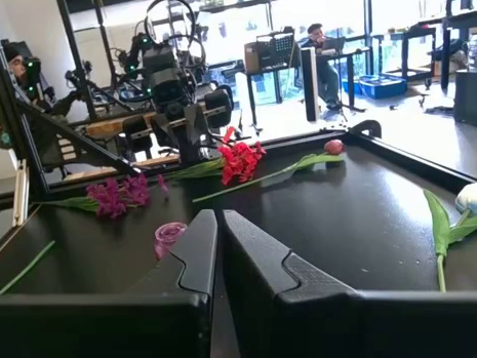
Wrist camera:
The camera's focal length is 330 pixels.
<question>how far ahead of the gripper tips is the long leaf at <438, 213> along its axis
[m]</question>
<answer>Roughly 0.254 meters ahead of the tips.</answer>
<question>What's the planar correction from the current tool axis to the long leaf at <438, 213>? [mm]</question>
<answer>It's 280 millimeters right and 128 millimeters down.</answer>
